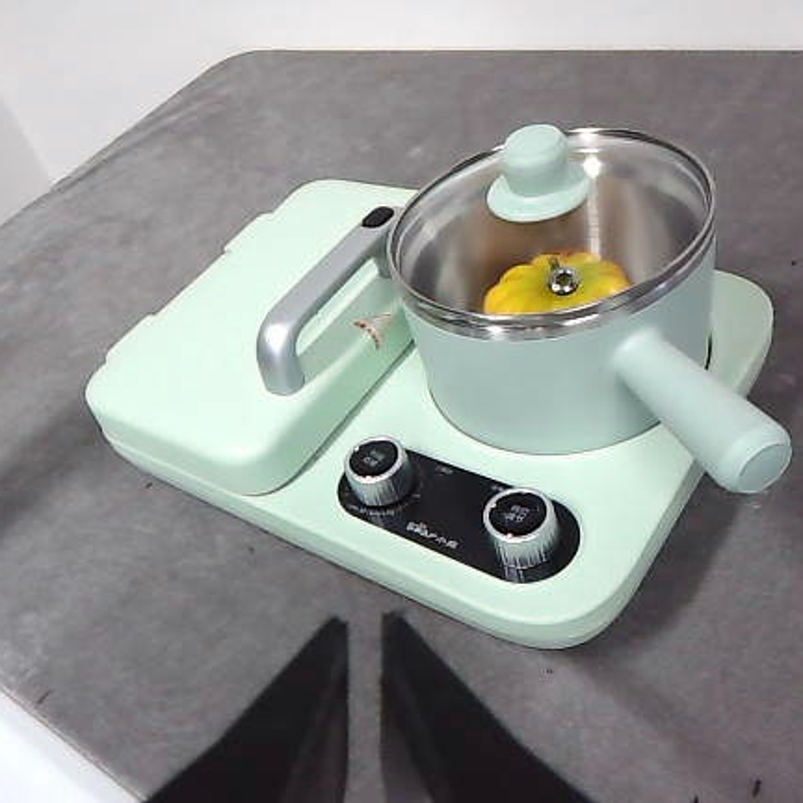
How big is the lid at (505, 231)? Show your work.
Actual size ~ 15.5 cm
Endpoints: (393, 231), (712, 231)
Apparent size = 712 - 393 = 319 px
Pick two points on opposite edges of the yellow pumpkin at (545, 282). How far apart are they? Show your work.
Actual size ~ 6.9 cm
Endpoints: (486, 295), (619, 268)
Apparent size = sqrt((619 - 486)**2 + (295 - 268)**2) = 136 px
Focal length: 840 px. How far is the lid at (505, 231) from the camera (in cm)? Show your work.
Depth = focal length * actual size / apparent size = 840 * 15.5 / 319 = 40.8 cm
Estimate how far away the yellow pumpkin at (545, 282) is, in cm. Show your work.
Depth = focal length * actual size / apparent size = 840 * 6.9 / 136 = 42.6 cm
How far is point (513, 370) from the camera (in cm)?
39.3
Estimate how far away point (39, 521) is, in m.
0.585
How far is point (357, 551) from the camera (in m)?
0.423
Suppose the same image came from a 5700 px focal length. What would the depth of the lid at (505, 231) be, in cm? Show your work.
Depth = focal length * actual size / apparent size = 5700 * 15.5 / 319 = 277.0 cm
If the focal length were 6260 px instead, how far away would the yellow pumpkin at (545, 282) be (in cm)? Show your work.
Depth = focal length * actual size / apparent size = 6260 * 6.9 / 136 = 317.6 cm
